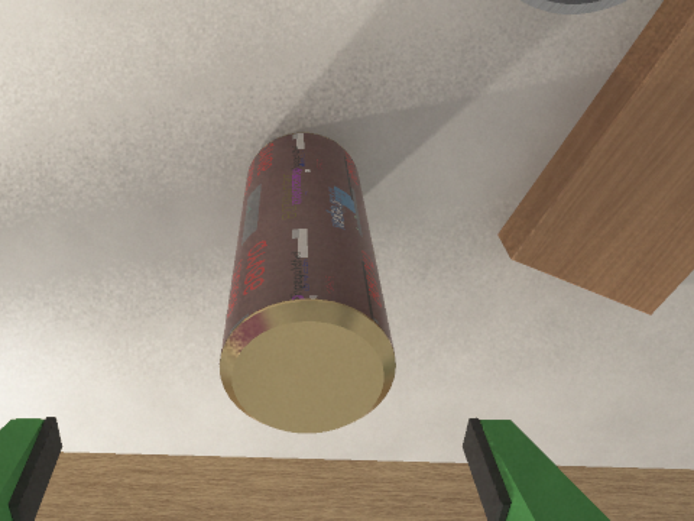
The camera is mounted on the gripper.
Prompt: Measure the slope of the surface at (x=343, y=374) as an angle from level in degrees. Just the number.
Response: 0

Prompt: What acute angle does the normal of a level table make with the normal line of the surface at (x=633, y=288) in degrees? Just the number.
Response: 0

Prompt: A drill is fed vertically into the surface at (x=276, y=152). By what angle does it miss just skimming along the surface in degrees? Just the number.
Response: 0

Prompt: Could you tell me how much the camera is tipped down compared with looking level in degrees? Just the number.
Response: 57

